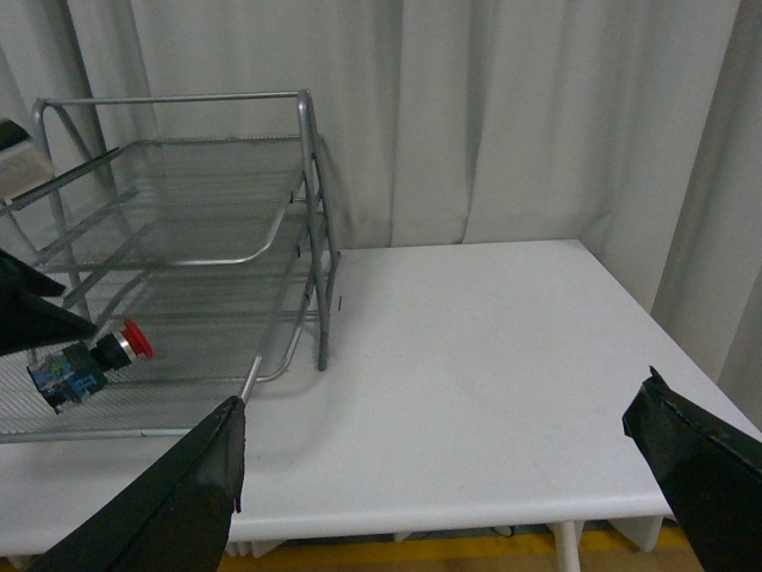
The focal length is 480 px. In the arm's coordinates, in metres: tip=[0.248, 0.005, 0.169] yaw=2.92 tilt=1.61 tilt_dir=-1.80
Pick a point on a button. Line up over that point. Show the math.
Button: pixel (89, 359)
Spot straight below the gripper: below the picture
Offset right in the picture ≈ -0.229 m
Offset up in the picture ≈ 0.209 m
Picture right, in the arm's axes = (cos(yaw), sin(yaw)) = (cos(2.92), sin(2.92)) = (-0.976, 0.220)
Picture up, in the arm's axes = (-sin(yaw), cos(yaw)) = (-0.220, -0.976)
Move = offset right * picture right + offset up * picture up = -0.229 * (-0.976, 0.220) + 0.209 * (-0.220, -0.976) = (0.178, -0.254) m
Target = tip + move = (0.248, 0.005) + (0.178, -0.254) = (0.426, -0.249) m
Length of the move = sqrt(0.178^2 + (-0.254)^2) = 0.310 m
Lined up before moving (within 0.02 m)? 0.310 >= 0.02, so no
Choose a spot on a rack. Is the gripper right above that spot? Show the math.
Rack: pixel (307, 154)
Spot straight below the gripper: below the picture
Offset right in the picture ≈ -0.087 m
Offset up in the picture ≈ 0.425 m
Picture right, in the arm's axes = (cos(yaw), sin(yaw)) = (cos(2.92), sin(2.92)) = (-0.976, 0.220)
Picture up, in the arm's axes = (-sin(yaw), cos(yaw)) = (-0.220, -0.976)
Move = offset right * picture right + offset up * picture up = -0.087 * (-0.976, 0.220) + 0.425 * (-0.220, -0.976) = (-0.009, -0.434) m
Target = tip + move = (0.248, 0.005) + (-0.009, -0.434) = (0.239, -0.429) m
Length of the move = sqrt((-0.009)^2 + (-0.434)^2) = 0.434 m
Lined up (within 0.02 m)? 0.434 >= 0.02, so no
